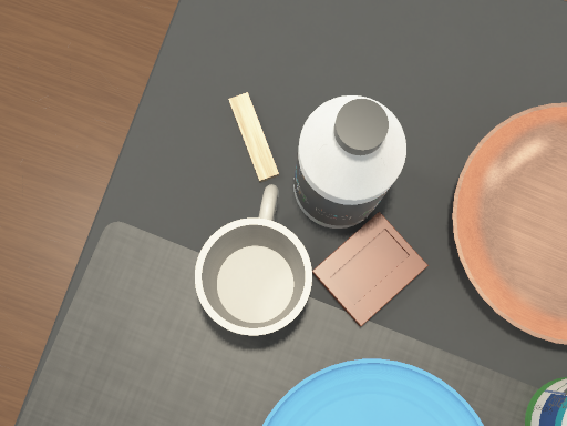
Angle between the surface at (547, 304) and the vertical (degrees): 59°
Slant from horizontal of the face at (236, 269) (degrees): 0°
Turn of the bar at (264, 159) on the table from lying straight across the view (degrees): 69°
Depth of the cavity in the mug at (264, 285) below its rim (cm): 7cm
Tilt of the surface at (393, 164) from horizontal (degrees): 59°
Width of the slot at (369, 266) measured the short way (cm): 3cm
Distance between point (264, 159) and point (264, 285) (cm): 10cm
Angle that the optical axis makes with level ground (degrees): 80°
